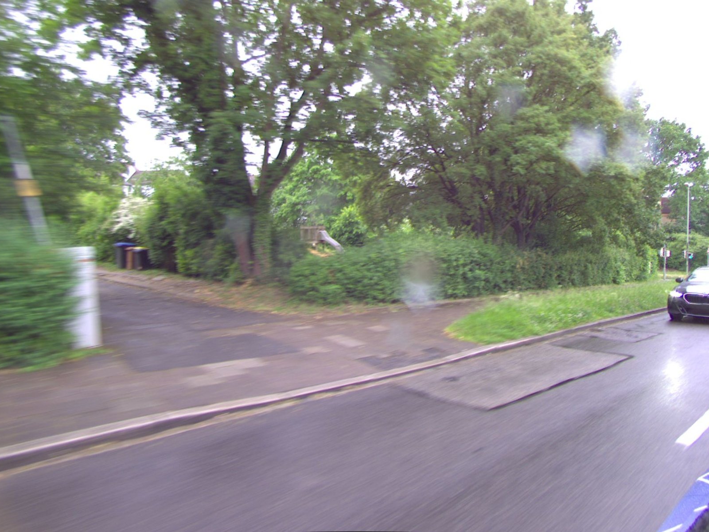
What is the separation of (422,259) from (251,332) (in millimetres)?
5649

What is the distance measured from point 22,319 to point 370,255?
7.62 metres

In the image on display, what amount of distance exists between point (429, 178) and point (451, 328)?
1306 cm

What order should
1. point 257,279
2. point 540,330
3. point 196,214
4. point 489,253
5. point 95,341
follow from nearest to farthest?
point 95,341, point 540,330, point 257,279, point 489,253, point 196,214

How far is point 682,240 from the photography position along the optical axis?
57.6 m

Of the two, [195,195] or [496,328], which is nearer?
[496,328]

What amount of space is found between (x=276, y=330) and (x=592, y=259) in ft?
64.7

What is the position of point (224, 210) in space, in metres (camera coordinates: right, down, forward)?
(-3.64, -1.51, 12.36)

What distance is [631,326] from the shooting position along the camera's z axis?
415 inches

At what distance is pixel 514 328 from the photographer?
8.57 m

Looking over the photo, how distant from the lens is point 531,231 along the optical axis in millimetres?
20974

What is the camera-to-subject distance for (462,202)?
736 inches

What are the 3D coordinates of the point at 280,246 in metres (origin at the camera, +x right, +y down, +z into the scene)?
(-2.31, -0.59, 13.71)

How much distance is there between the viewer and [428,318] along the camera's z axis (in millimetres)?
9816

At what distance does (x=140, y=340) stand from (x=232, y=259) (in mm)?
7756

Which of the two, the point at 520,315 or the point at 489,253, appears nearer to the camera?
the point at 520,315

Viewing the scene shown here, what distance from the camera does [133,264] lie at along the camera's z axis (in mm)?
18567

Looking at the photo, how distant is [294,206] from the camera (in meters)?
43.5

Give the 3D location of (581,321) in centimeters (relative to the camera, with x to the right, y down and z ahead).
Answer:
(526, 123, 1015)

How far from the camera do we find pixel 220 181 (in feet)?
42.4

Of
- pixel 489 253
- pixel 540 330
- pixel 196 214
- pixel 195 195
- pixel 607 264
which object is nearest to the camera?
pixel 540 330

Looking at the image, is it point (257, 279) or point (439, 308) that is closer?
point (439, 308)

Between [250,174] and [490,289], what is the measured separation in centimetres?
895
